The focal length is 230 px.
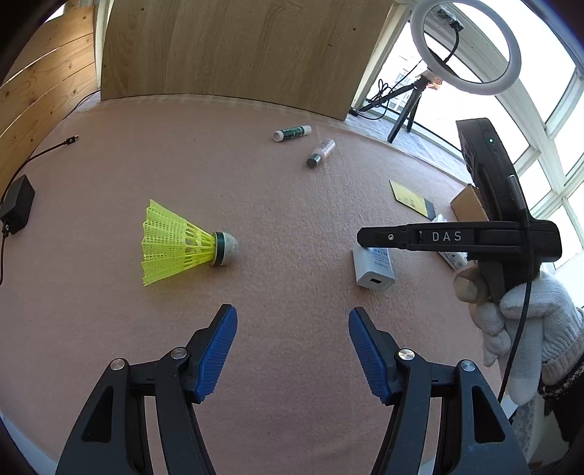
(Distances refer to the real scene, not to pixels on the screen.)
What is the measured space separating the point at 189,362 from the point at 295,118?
0.404 meters

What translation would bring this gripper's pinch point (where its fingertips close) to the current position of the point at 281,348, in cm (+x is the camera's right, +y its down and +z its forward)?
(-0.9, 4.3, 3.4)

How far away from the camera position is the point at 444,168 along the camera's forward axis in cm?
49.3

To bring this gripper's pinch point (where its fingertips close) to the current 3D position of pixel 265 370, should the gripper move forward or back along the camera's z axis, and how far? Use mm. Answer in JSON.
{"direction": "forward", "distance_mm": 22}

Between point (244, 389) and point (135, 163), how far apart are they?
273mm

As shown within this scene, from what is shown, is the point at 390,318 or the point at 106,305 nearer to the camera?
the point at 106,305

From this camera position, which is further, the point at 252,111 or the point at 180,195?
the point at 252,111

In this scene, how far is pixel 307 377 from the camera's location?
0.515 ft

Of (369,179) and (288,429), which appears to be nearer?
(288,429)

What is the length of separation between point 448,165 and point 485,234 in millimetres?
593

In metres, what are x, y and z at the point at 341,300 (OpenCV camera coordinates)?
(0.045, 0.047, 0.201)

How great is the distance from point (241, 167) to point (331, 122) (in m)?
0.252

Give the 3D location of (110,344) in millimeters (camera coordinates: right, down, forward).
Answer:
(-144, 75, 122)

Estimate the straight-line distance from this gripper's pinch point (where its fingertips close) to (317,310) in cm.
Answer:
6.5

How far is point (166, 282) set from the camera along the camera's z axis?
163 millimetres

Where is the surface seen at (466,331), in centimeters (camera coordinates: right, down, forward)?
(23.8, 11.3, 22.6)

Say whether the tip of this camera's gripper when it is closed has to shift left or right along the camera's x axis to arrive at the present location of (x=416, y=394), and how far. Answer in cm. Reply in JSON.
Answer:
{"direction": "right", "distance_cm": 3.9}

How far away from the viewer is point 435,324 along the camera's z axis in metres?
0.217

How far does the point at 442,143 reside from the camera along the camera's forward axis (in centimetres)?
59.2

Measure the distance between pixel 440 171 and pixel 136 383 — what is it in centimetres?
63.2

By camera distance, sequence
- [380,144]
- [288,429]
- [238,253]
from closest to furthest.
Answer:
1. [288,429]
2. [238,253]
3. [380,144]

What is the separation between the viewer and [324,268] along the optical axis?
0.214 meters

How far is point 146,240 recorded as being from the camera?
0.121m

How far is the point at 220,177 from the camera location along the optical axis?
9.28 inches

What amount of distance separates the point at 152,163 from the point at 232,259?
0.166 m

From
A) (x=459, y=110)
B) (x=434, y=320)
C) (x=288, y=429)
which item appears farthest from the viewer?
(x=459, y=110)

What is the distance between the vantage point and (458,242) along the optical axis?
11.6 centimetres
